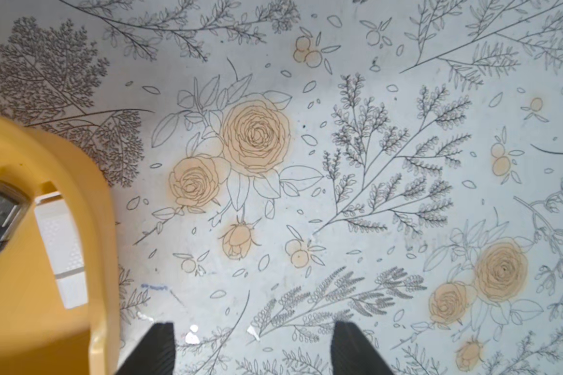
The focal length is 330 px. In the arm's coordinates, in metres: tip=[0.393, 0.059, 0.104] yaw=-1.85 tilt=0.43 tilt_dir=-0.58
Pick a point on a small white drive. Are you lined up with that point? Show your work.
Small white drive: pixel (52, 214)
Spot straight below the gripper: (233, 242)
Error right in the picture ~ -0.090 m
Error up in the picture ~ 0.019 m
Picture right, in the arm's axes = (cos(yaw), sin(yaw)) = (cos(-1.85), sin(-1.85)) = (-0.276, -0.961)
Picture up, in the arm's axes = (-sin(yaw), cos(yaw)) = (0.961, -0.276)
Move = error right * picture right + error up * picture up = -0.090 * (-0.276, -0.961) + 0.019 * (0.961, -0.276) = (0.043, 0.081) m
New position = tip + move = (0.393, 0.059) + (0.043, 0.081) = (0.436, 0.140) m
Distance to move = sqrt(0.043**2 + 0.081**2) = 0.092 m
Lined up (within 0.02 m)? 0.092 >= 0.02, so no
